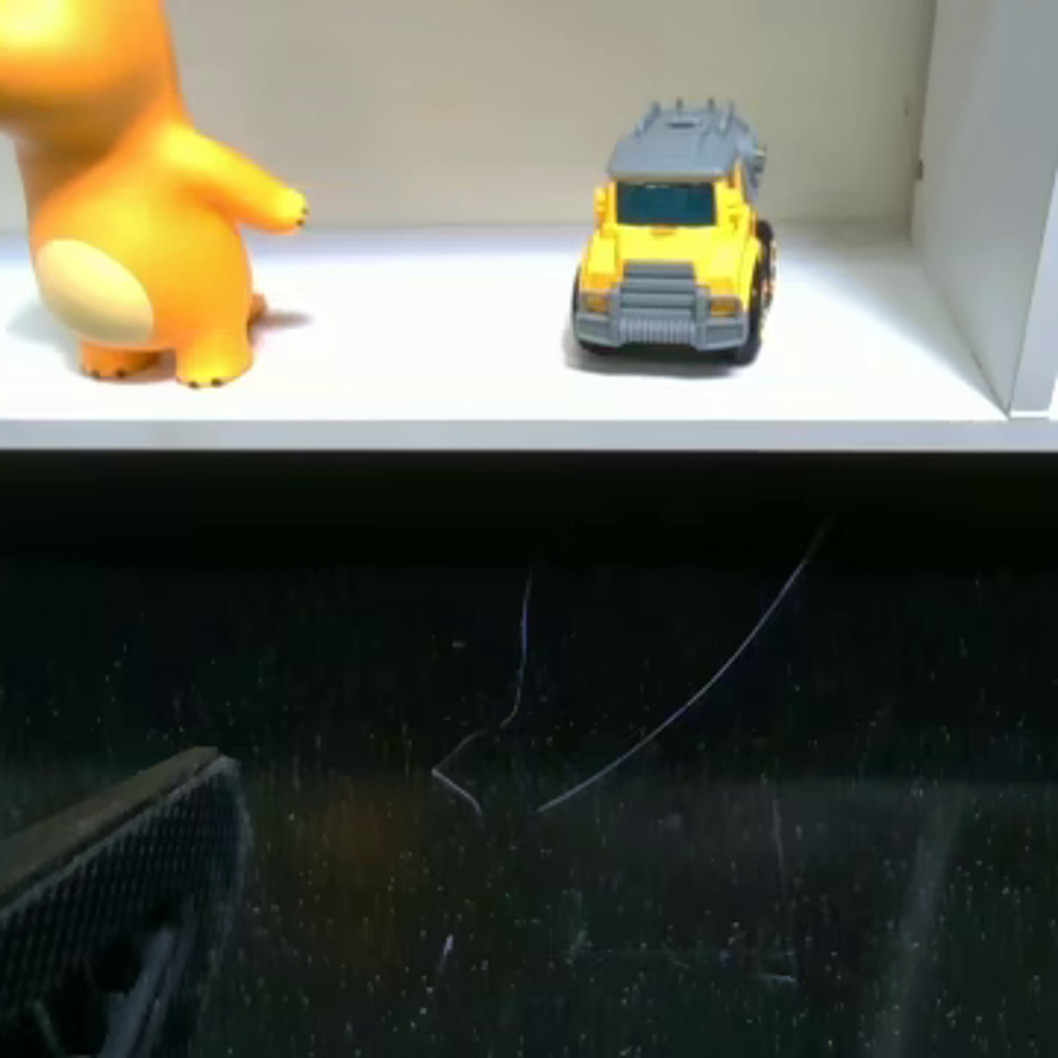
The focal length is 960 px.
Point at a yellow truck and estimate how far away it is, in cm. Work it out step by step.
Position in the image: (674, 283)
Opposite edges: (670, 344), (685, 106)
Size in pixels = √((685 − 670)² + (344 − 106)²) = 238 px
Actual size ≈ 7.9 cm
Depth = focal length × actual size / size in pixels = 960 × 7.9 / 238 = 31.9 cm
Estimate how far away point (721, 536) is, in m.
0.41
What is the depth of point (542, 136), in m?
0.43
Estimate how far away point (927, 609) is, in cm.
36.9
